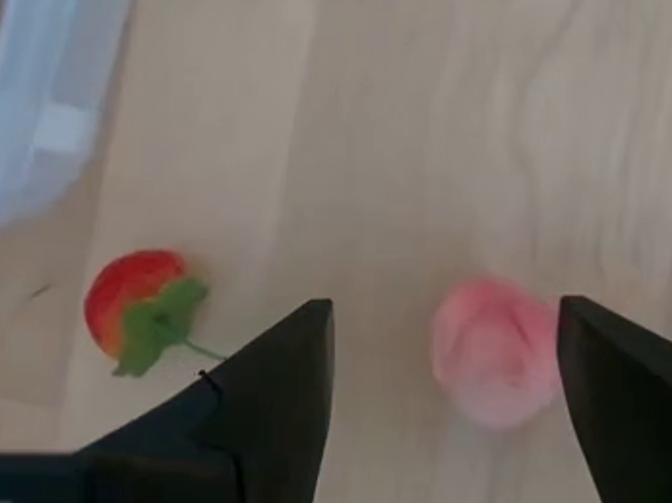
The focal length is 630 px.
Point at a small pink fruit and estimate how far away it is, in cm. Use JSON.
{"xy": [494, 349], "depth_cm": 12.5}
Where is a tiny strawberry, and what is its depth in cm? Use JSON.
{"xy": [140, 310], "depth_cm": 13.9}
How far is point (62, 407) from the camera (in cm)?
15.6
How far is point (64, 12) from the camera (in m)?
0.11
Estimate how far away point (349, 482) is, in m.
0.15
